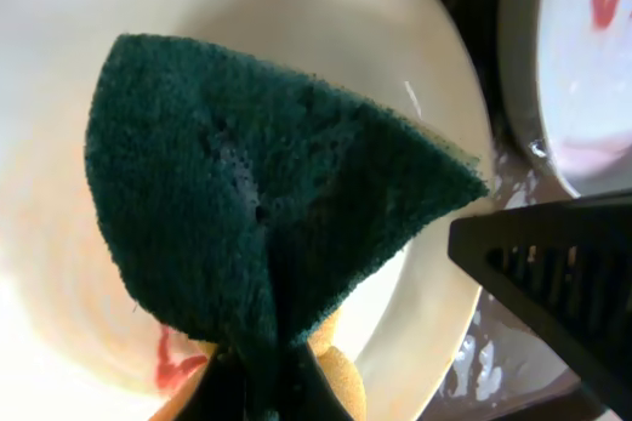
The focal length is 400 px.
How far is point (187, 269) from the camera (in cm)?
8.3
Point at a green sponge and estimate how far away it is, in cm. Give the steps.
Location: (267, 182)
Edges: (90, 123), (377, 267)
Size in pixels = √((377 - 90)² + (267 - 123)²) = 321 px
True size ≈ 6.7 cm
Distance = focal length · true size / size in pixels = 400 · 6.7 / 321 = 8.3 cm
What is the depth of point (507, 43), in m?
0.13
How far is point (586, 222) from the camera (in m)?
0.10
